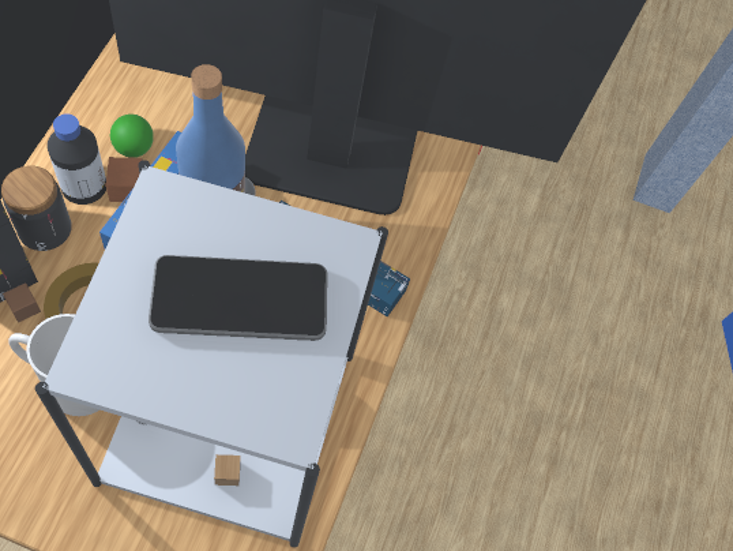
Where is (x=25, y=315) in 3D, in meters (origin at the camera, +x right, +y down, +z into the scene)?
(-0.411, 0.048, 1.014)

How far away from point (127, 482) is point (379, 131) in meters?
0.583

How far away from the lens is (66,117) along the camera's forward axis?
101.5 cm

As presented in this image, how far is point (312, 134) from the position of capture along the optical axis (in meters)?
1.125

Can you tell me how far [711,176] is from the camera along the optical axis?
2451 mm

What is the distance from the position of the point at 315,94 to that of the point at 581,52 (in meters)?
0.310

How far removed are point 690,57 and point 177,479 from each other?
7.370 ft

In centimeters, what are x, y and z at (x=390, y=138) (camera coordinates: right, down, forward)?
(3.2, -18.9, 120.8)

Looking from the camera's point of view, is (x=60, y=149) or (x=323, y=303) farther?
(x=60, y=149)

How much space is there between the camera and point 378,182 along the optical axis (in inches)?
46.08

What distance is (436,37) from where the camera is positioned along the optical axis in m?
0.980

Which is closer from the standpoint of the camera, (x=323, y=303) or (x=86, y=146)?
(x=323, y=303)

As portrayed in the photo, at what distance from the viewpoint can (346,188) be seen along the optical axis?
3.802ft

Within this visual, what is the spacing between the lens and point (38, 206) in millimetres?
989

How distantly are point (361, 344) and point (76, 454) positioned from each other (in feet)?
1.235

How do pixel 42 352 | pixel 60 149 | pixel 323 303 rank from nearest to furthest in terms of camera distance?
pixel 323 303 → pixel 42 352 → pixel 60 149

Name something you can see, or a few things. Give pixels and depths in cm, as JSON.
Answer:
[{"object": "block", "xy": [22, 302], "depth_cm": 100.1}, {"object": "jar", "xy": [36, 207], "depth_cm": 98.8}, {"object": "ball", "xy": [131, 135], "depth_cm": 110.8}, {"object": "bottle", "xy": [76, 161], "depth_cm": 103.2}]

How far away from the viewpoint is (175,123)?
118.8 cm
